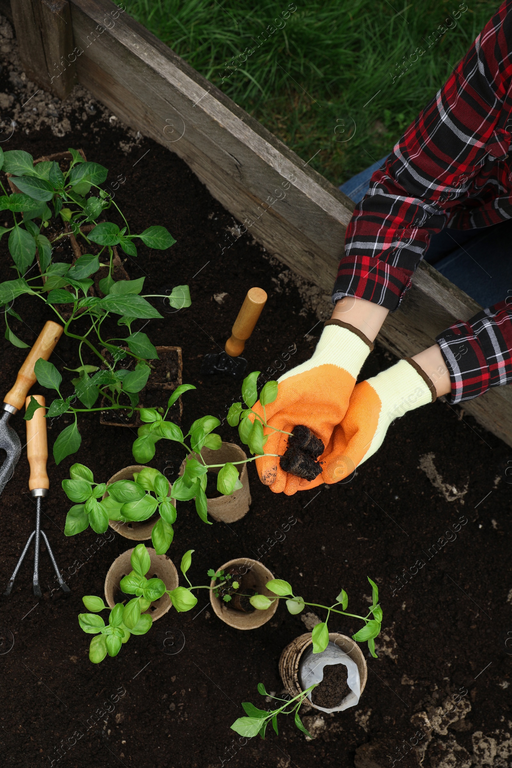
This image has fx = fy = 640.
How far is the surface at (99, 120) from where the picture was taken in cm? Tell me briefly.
About 82.2 cm.
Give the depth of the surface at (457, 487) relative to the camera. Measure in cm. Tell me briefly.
Looks like 79.9 cm.
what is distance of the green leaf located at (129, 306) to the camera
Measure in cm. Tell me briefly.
It's 60.5 cm away.
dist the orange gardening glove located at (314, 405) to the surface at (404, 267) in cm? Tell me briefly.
~17.0 cm
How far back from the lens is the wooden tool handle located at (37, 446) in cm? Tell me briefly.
Maybe 71.0 cm.
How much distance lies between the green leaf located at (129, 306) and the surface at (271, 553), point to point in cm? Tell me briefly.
Roughly 34.2 cm in a straight line.
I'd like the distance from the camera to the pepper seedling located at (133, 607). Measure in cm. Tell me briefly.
Roughly 53.8 cm from the viewpoint.
